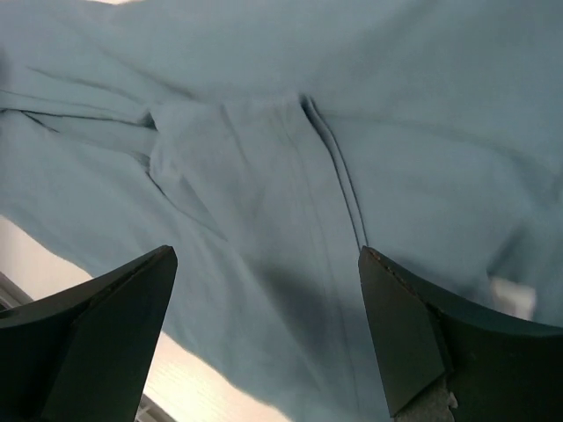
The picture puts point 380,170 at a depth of 18.3 centimeters.
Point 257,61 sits 21.9 centimeters from the camera.
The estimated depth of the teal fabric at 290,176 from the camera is 21.3 centimeters.
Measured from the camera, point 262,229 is 22.7 centimeters away.
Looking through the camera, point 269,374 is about 23.4 centimeters away.
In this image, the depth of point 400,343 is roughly 10.0 centimeters.
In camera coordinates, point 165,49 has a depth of 26.2 centimeters.
